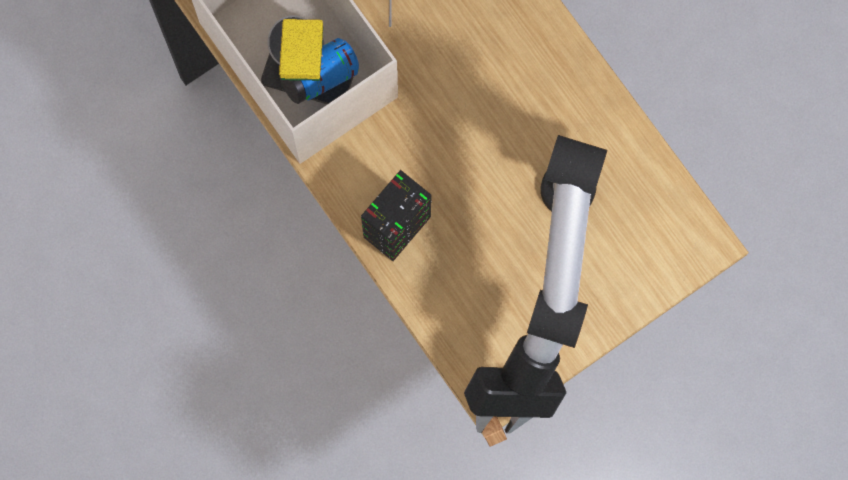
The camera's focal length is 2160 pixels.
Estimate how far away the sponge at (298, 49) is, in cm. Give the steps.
Actual size ≈ 6.4 cm
Opposite edges: (281, 48), (321, 51)
Size in the image = √((321 - 281)² + (51 - 48)²) = 40 px
Depth = focal length × actual size / size in the image = 2160 × 6.4 / 40 = 345.6 cm
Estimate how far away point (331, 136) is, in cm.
357.1
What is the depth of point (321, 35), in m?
3.460
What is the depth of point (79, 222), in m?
4.507
